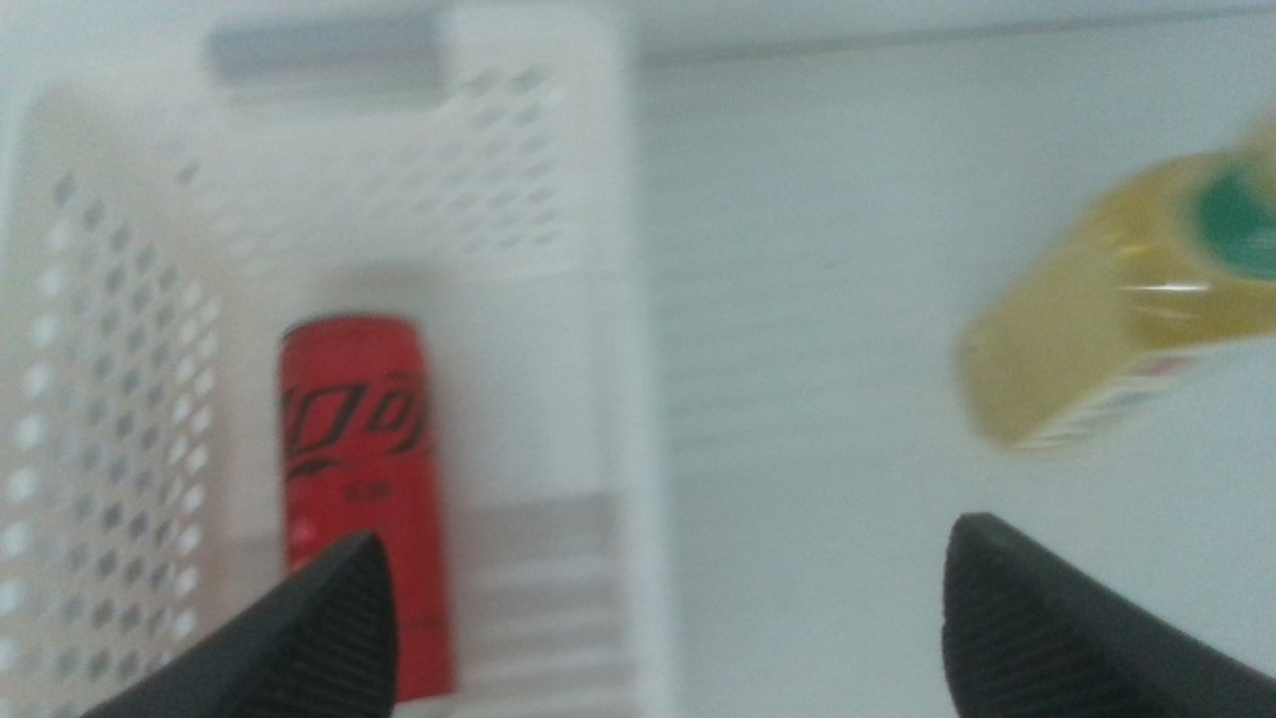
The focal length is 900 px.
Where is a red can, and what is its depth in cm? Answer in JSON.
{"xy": [361, 491], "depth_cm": 30.3}
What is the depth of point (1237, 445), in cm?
37.8
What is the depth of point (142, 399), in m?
0.312
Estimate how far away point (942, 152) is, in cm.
43.1
